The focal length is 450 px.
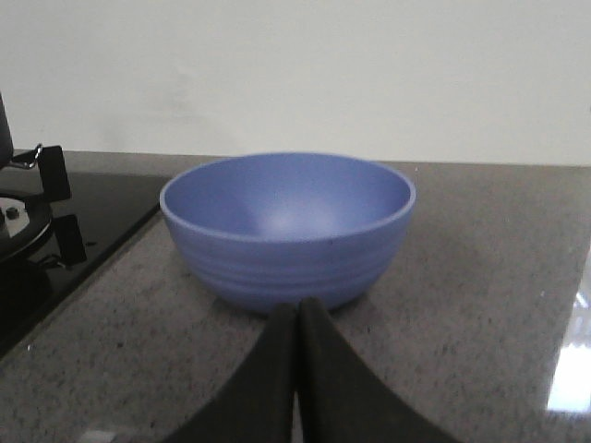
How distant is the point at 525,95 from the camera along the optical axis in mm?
529

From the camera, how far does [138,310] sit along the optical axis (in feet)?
0.915

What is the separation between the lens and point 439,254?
34.1 centimetres

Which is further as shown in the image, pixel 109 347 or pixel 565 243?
pixel 565 243

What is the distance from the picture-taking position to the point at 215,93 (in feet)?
1.835

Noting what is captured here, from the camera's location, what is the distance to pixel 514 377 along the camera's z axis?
0.223 metres

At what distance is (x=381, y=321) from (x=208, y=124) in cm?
39.4

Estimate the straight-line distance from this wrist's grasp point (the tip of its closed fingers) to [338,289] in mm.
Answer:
114

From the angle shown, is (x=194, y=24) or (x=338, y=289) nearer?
(x=338, y=289)

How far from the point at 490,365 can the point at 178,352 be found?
162 mm

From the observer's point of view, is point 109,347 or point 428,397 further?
point 109,347

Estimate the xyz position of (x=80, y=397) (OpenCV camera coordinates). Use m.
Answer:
(-0.103, 0.088, 0.216)

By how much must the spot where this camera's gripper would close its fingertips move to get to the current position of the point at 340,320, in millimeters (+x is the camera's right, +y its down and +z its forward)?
(24, 32, 149)

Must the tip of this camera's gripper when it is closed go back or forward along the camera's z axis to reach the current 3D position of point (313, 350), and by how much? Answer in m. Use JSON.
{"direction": "back", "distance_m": 0.030}

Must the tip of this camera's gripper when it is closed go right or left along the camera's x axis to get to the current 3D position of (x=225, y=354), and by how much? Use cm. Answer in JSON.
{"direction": "left", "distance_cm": 4.0}

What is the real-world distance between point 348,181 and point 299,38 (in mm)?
272

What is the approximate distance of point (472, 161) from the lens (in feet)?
1.861

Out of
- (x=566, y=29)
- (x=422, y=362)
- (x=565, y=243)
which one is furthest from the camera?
(x=566, y=29)

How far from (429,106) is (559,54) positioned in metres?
0.147

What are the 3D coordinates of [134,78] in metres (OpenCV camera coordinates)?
(-0.203, -0.164, 0.561)

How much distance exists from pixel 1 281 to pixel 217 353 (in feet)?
0.548

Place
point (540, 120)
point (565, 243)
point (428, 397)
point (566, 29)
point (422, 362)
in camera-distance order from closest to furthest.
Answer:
point (428, 397)
point (422, 362)
point (565, 243)
point (566, 29)
point (540, 120)

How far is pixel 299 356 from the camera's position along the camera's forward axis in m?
0.093

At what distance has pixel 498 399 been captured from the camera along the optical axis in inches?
8.29

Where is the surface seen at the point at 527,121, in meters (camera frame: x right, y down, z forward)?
(0.271, -0.108, 0.541)

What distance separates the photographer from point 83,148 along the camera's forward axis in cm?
60.7

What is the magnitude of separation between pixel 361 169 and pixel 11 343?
0.236 metres
